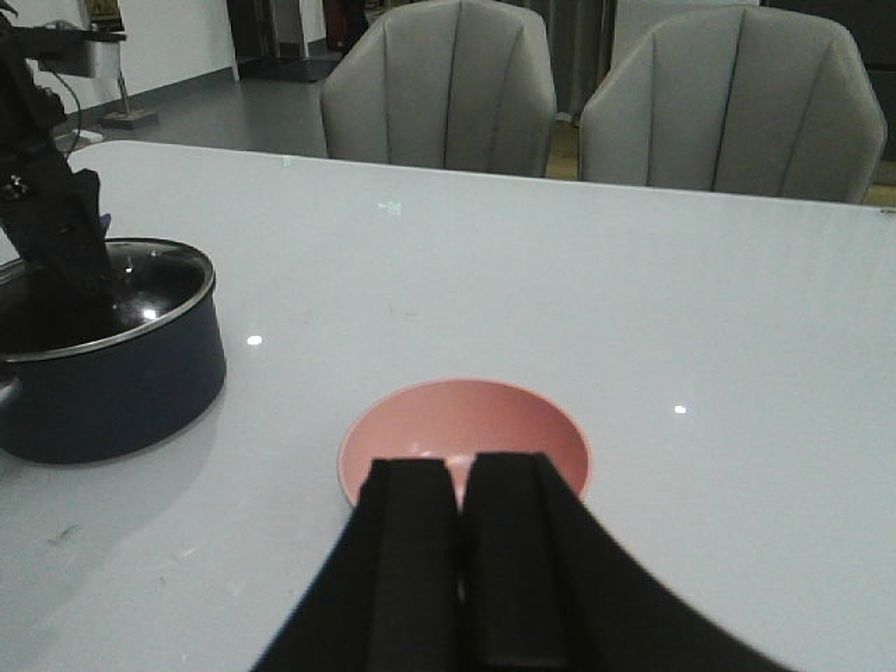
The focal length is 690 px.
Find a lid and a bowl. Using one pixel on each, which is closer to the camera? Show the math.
Lid: at (163, 276), depth ≈ 50.3 cm
Bowl: at (455, 419), depth ≈ 42.2 cm
Depths: 42.2 < 50.3
Closer: bowl
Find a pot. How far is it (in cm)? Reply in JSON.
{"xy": [104, 377], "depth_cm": 41.0}
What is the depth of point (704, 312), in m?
0.608
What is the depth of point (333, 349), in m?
0.563
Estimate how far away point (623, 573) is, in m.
0.081
